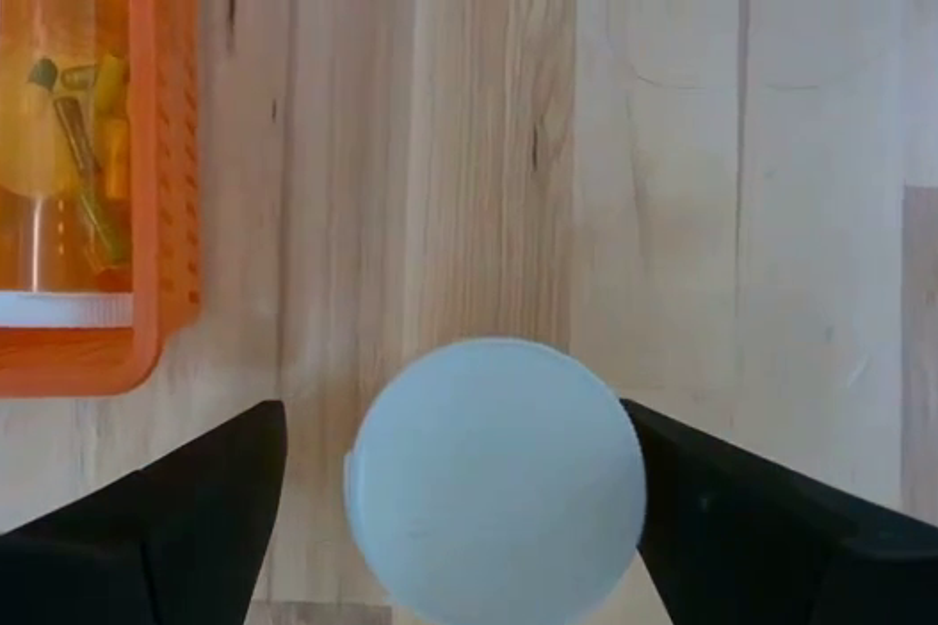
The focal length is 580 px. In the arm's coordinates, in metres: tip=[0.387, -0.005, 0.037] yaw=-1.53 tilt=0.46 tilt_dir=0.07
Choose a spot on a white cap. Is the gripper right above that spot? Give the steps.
White cap: pixel (497, 485)
Going straight down, the gripper lands at: (451, 425)
Error right in the picture ≈ 0.005 m
Error up in the picture ≈ -0.007 m
Picture right, in the arm's axes = (cos(yaw), sin(yaw)) = (cos(-1.53), sin(-1.53)) = (0.041, -0.999)
Picture up, in the arm's axes = (-sin(yaw), cos(yaw)) = (0.999, 0.041)
Move = error right · picture right + error up · picture up = 0.005 · (0.041, -0.999) + (-0.007) · (0.999, 0.041) = (-0.007, -0.005) m
Goal = tip + move = (0.387, -0.005) + (-0.007, -0.005) = (0.380, -0.010) m
Distance to move = √((-0.007)² + (-0.005)²) = 0.009 m
Lined up (within 0.02 m)? 0.009 < 0.02, so yes
